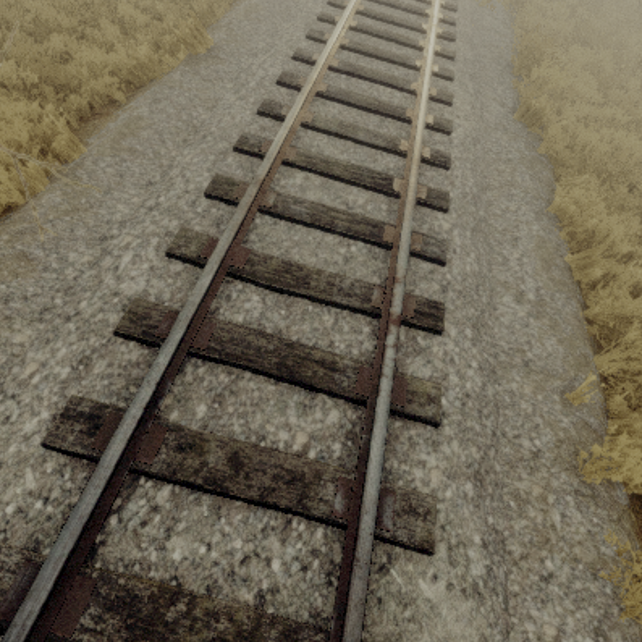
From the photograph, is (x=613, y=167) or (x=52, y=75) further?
(x=613, y=167)

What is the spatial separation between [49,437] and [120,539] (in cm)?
79

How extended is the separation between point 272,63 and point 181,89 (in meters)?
1.55

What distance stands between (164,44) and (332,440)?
291 inches

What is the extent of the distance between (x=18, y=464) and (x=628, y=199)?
26.1 ft

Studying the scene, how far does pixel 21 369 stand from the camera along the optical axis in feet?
11.7

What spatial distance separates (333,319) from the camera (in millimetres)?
4412

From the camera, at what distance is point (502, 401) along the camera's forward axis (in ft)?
14.3

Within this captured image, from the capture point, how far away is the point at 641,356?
17.1ft

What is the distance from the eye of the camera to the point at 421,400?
392cm

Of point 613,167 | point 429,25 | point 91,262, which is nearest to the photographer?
point 91,262

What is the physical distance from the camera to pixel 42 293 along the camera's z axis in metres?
4.14

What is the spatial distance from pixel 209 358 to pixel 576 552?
2947 millimetres

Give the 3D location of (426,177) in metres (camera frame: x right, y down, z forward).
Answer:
(1.26, -1.70, 6.47)

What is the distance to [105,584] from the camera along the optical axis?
2.58 meters

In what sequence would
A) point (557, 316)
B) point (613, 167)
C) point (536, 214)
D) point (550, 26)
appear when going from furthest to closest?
point (550, 26) → point (613, 167) → point (536, 214) → point (557, 316)

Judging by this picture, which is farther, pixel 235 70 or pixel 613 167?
pixel 613 167

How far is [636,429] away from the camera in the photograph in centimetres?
466

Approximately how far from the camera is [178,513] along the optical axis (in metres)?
2.97

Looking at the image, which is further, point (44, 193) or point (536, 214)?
point (536, 214)

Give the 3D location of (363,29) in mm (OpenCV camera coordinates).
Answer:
(718, -4999, 9525)

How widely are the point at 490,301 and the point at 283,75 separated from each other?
4489 millimetres

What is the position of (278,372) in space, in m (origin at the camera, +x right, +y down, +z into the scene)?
(-0.32, 0.40, 3.81)
